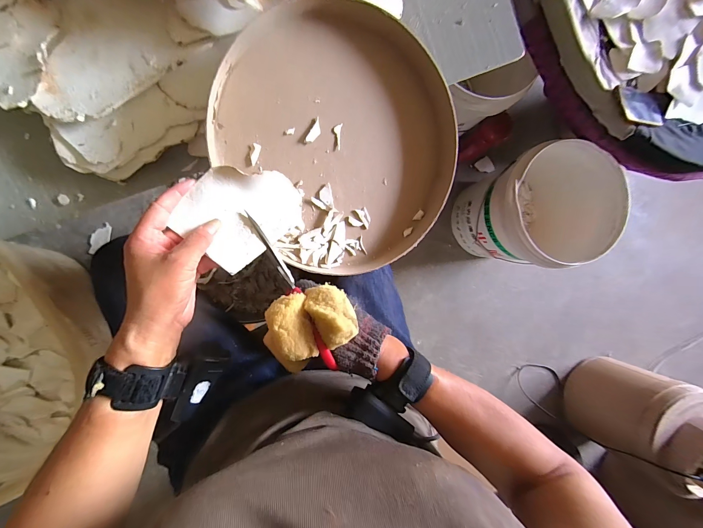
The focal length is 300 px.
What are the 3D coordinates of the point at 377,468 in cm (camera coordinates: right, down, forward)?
(1.8, 13.9, 20.2)

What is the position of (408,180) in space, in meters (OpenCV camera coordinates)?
(0.082, -0.121, 0.427)

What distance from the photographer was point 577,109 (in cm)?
61.7

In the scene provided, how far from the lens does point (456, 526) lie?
171 millimetres

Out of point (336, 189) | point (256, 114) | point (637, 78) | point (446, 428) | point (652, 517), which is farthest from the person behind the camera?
point (652, 517)

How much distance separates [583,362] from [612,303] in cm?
23.7

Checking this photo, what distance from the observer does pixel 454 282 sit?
0.999m

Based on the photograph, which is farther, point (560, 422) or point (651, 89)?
point (560, 422)

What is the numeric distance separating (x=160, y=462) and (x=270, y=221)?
1.168 ft

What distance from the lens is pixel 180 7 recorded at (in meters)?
0.320

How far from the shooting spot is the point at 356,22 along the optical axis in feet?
1.095

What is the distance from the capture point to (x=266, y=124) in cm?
35.4

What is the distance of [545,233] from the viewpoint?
0.944 m

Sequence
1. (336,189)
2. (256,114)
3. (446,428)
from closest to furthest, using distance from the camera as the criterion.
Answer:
(446,428), (256,114), (336,189)

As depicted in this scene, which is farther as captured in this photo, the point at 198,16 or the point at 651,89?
the point at 651,89

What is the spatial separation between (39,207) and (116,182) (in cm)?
9.3

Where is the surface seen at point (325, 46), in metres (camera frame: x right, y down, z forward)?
(-0.030, -0.249, 0.340)

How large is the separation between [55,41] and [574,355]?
4.501ft

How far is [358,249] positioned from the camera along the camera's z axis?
1.391ft

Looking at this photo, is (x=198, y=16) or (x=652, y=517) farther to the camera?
(x=652, y=517)

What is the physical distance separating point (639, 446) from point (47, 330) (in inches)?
56.79

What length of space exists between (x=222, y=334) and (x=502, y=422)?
38.0cm

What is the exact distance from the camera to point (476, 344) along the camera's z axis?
100.2 cm
